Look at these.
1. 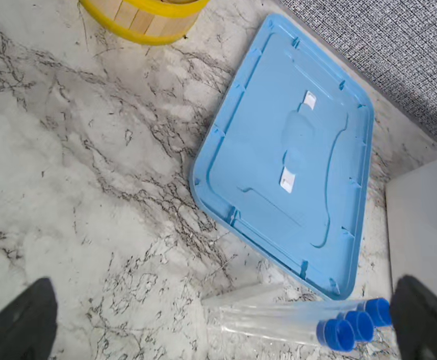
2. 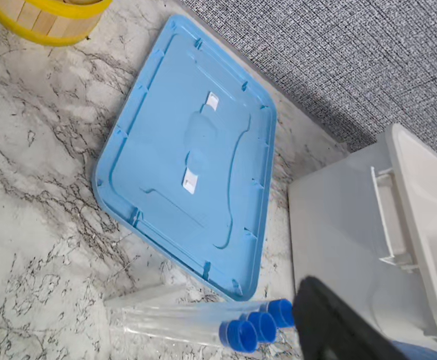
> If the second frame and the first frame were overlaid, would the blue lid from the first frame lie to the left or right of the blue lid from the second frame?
right
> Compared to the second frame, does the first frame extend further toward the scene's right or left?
left
